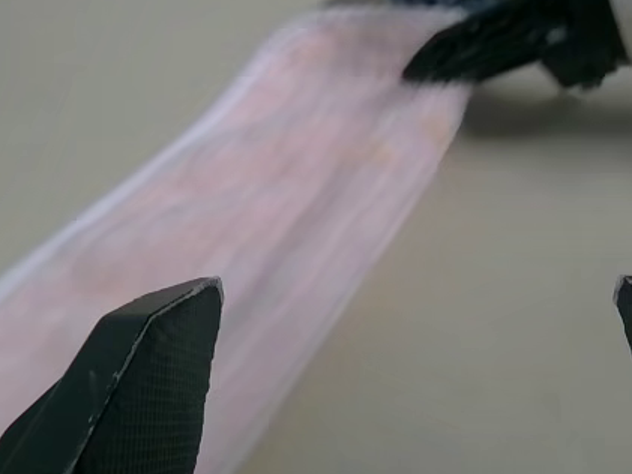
The distance from the camera to the spot at (586, 129) comes out to 0.274 m.
Out of the spot at (59, 246) and the spot at (370, 119), closest to the camera is the spot at (59, 246).
Ranking the spot at (398, 68) and the spot at (272, 428) by depth, the farther comes out as the spot at (398, 68).
As the crow flies, the spot at (370, 119) to the spot at (398, 68) is 0.043 m.
The distance between the lens and the spot at (596, 41) is 0.233 m.
The distance from the camera to the spot at (225, 239) is 0.228 m.
Going straight from the spot at (59, 246) to the spot at (596, 41) covers 0.226 m.
